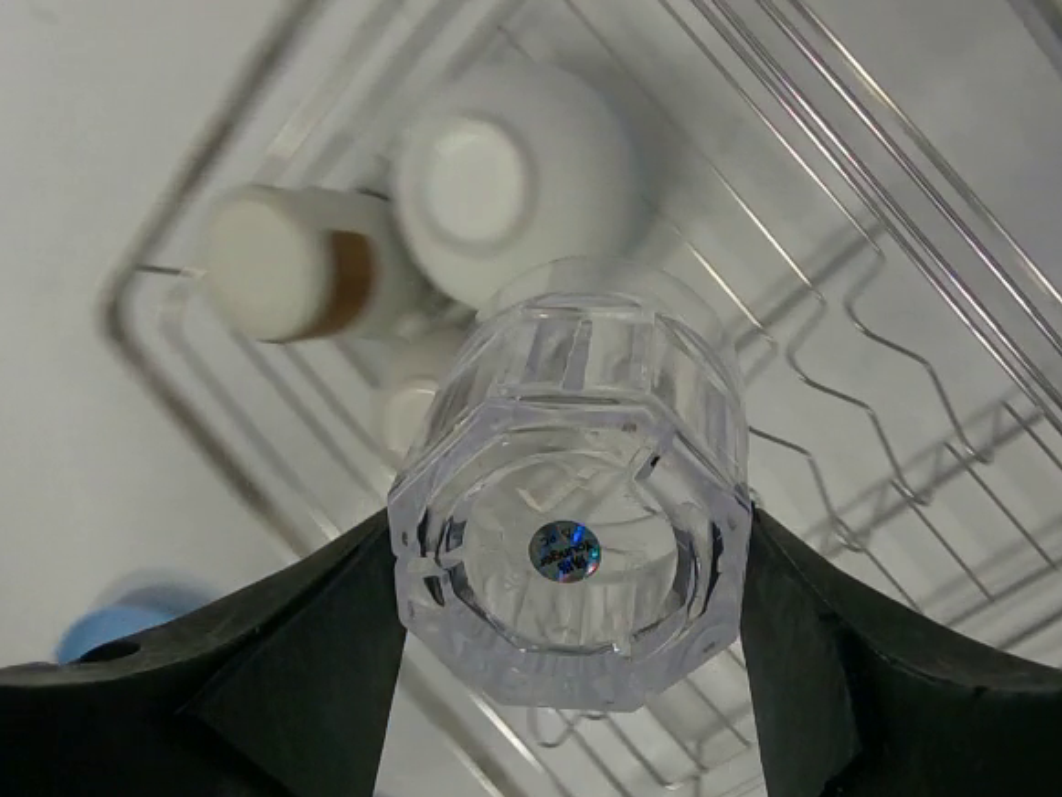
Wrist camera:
Which border of the image, left or right, is farther from the dish rack at pixel (956, 439)?
Answer:
left
Rotate the picture 90 degrees anticlockwise: which edge, top or bottom, is the dish rack at pixel (956, 439) now closer to?
Answer:
top
